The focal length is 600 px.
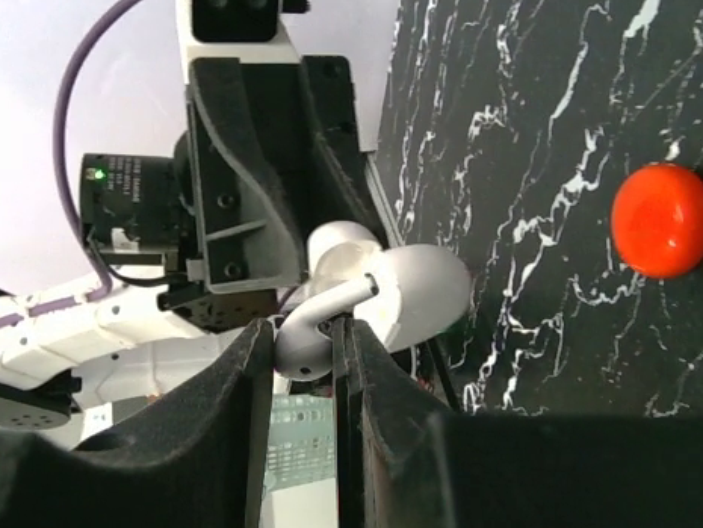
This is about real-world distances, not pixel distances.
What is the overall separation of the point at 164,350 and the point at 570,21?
0.413 metres

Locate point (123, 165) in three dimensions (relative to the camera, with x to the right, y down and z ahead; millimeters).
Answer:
(-127, -55, 328)

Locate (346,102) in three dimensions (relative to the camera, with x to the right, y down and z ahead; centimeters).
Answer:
(-0.2, -7.0, 25.7)

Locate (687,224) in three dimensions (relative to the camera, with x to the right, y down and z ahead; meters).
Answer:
(0.135, -0.016, 0.241)

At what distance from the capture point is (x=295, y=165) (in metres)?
0.265

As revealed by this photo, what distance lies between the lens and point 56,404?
19.38 inches

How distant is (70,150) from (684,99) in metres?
0.678

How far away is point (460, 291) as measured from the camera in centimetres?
18.1

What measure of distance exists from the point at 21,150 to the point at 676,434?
31.95 inches

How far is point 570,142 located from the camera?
1.131 feet

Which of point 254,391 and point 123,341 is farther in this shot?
point 123,341

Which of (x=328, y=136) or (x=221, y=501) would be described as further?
(x=328, y=136)

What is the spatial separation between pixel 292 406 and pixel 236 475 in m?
0.943

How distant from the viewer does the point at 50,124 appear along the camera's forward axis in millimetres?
695

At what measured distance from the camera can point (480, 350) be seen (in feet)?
1.586

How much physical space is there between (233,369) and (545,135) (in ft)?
1.048

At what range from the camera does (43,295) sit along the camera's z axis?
438 millimetres

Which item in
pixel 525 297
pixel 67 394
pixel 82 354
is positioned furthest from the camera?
pixel 67 394

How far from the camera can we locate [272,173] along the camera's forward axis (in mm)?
218

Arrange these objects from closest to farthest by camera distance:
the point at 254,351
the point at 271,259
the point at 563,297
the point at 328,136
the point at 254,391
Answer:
the point at 254,391, the point at 254,351, the point at 271,259, the point at 328,136, the point at 563,297

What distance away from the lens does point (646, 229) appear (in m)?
0.258

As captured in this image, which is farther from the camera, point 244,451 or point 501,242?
point 501,242

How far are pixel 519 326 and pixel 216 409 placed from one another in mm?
361
